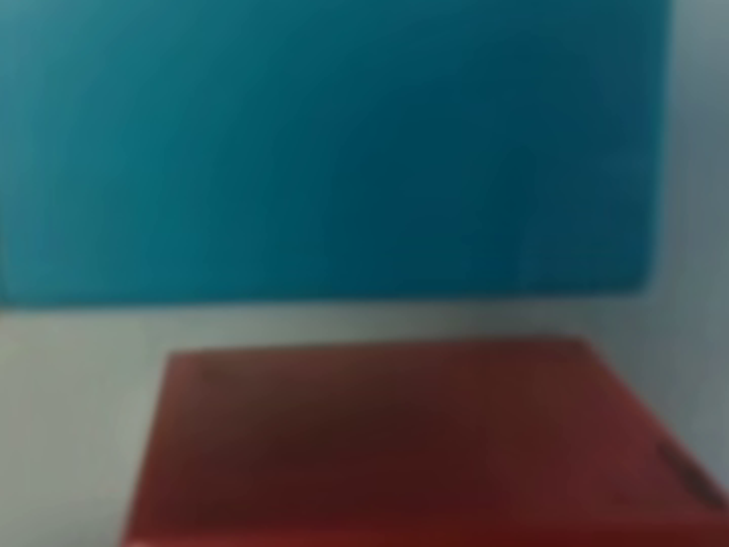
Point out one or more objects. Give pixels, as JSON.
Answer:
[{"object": "teal-blue block", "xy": [314, 69]}]

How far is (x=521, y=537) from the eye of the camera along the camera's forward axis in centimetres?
8.9

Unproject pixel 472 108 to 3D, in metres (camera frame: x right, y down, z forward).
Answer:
(0.008, -0.013, 0.096)

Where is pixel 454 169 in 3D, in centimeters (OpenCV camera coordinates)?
(0.7, -0.8, 9.7)

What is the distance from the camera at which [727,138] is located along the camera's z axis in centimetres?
12.2

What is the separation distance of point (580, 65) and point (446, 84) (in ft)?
0.04

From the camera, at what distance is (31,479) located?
0.12 meters

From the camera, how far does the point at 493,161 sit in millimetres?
97

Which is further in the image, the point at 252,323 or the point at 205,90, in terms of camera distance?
the point at 252,323

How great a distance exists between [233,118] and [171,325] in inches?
1.25

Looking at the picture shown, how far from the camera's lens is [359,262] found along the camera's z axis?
9.8cm

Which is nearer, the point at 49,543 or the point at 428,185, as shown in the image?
the point at 428,185

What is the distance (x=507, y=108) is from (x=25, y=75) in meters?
0.04

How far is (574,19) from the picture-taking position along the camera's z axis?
3.79 inches

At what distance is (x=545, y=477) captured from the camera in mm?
96

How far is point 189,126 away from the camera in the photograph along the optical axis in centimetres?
9.3

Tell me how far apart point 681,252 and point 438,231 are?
0.04 meters
